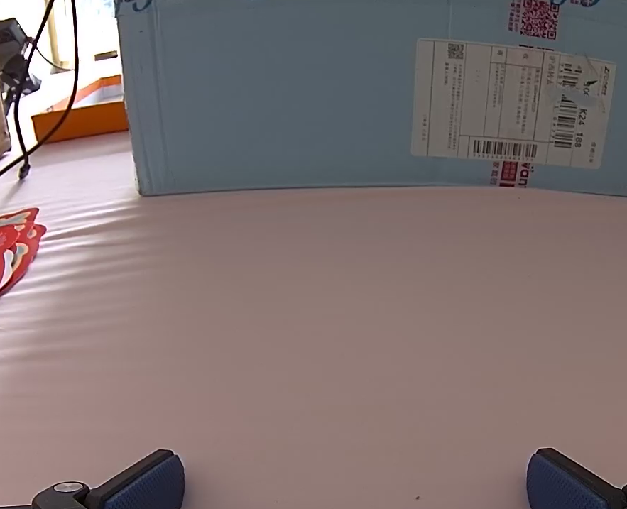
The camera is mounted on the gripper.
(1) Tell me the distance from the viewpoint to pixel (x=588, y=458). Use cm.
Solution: 14.4 cm
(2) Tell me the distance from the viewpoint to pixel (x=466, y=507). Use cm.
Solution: 13.4 cm
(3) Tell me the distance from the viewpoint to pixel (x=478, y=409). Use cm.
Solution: 16.8 cm
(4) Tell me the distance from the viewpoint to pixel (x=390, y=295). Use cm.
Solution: 22.9 cm
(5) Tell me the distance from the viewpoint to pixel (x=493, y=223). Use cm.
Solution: 28.6 cm
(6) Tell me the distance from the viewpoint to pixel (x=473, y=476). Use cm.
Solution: 14.4 cm
